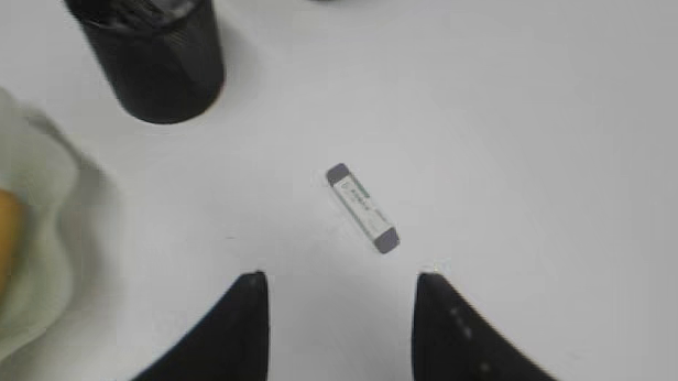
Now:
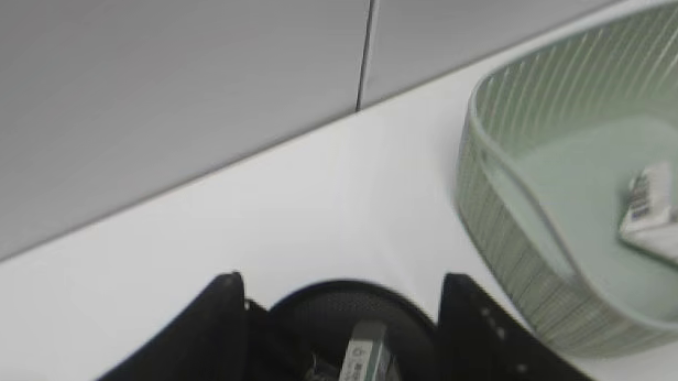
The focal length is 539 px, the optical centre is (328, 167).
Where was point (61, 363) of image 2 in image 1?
out of view
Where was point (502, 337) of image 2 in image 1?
on the gripper
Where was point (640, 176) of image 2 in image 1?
out of view
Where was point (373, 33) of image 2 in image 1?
out of view
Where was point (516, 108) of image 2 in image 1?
out of view
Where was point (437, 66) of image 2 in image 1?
out of view
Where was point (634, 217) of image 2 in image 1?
out of view
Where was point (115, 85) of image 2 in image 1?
out of view
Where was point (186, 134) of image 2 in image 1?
out of view
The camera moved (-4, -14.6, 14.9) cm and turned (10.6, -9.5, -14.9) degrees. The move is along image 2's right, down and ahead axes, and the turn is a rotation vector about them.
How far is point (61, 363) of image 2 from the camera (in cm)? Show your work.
Match in image 1: out of view, so can't triangulate
Depth by eye ~ 28.5 cm
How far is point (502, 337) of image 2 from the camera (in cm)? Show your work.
Match in image 1: it moves with the camera, so can't triangulate
Depth by eye ~ 8.9 cm
